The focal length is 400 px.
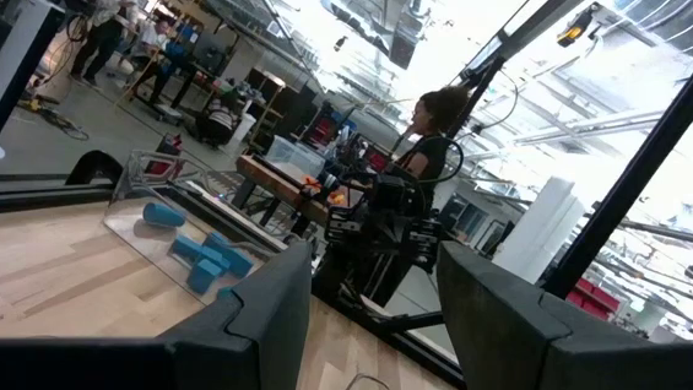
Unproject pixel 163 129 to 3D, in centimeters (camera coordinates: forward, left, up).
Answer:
(497.6, 231.4, 83.1)

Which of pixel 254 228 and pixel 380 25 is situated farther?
pixel 380 25

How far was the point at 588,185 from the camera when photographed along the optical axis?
4.402 m

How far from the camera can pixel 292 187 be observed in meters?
1.845

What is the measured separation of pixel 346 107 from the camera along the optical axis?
518.5cm

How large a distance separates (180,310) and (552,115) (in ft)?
15.610

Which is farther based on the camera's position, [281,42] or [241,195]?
[281,42]

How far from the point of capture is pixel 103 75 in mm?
4657

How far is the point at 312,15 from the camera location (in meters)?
5.115

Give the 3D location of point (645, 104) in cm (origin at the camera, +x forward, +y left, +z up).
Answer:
(360.6, -272.6, 82.2)

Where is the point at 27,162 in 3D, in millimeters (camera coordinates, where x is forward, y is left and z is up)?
(2398, 1965, 201)

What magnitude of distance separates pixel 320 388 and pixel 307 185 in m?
1.495

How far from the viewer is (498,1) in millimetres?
3598

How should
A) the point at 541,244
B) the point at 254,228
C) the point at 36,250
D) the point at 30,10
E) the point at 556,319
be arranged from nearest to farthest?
the point at 556,319 < the point at 36,250 < the point at 254,228 < the point at 30,10 < the point at 541,244

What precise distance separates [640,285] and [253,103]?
191.15 inches

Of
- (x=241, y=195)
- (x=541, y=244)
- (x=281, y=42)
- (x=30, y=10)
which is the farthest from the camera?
(x=281, y=42)

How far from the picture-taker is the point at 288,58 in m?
5.176

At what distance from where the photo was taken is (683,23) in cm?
216.4

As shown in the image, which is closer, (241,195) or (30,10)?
(241,195)

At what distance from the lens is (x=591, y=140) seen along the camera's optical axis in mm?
4363

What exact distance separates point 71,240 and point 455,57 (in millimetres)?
4887

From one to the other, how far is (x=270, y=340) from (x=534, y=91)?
4.928m

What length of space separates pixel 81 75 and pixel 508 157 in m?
5.000
